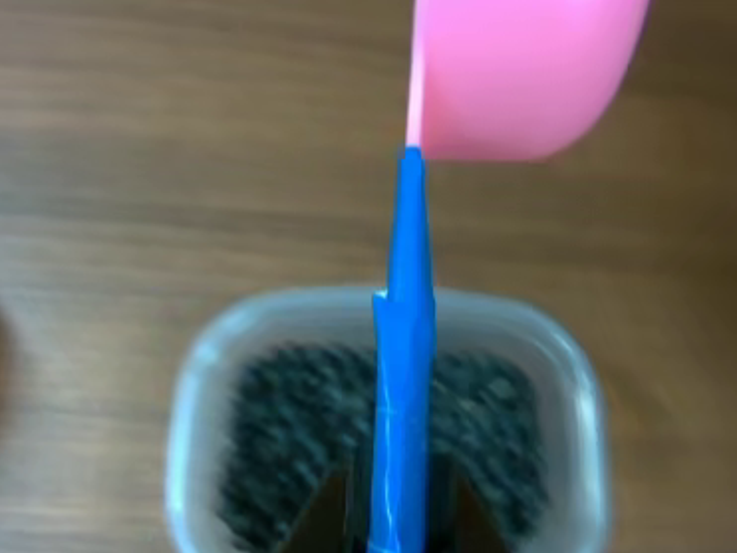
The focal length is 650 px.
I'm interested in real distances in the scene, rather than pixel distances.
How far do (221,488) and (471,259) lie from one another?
0.554 ft

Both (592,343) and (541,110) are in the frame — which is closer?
(541,110)

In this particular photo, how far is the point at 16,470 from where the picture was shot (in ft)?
0.99

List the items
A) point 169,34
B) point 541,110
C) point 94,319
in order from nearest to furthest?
point 541,110, point 94,319, point 169,34

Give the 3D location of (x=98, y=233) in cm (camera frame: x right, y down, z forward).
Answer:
(-14.0, -2.2, 34.2)

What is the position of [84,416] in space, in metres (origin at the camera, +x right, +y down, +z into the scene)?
(-0.134, 0.066, 0.312)

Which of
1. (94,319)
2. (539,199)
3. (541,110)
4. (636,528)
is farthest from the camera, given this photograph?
(539,199)

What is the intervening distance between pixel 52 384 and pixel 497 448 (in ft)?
0.69

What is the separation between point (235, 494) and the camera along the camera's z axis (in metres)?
0.26

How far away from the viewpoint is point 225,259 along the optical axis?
339mm

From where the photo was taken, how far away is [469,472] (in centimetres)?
27.4

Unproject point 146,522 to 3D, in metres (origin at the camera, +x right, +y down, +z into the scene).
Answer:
(-0.100, 0.111, 0.297)

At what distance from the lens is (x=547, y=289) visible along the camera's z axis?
33.7cm

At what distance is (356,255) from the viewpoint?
0.34m

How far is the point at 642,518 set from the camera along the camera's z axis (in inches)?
11.84

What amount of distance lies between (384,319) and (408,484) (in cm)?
2.3

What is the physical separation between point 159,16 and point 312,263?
0.604 feet

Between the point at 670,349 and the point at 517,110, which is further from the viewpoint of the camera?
the point at 670,349

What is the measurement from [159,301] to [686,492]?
0.28 metres

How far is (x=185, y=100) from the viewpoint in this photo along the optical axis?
0.37 meters

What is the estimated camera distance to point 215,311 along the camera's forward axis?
0.33 m

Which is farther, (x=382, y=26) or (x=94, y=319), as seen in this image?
(x=382, y=26)

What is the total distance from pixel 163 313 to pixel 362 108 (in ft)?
0.52
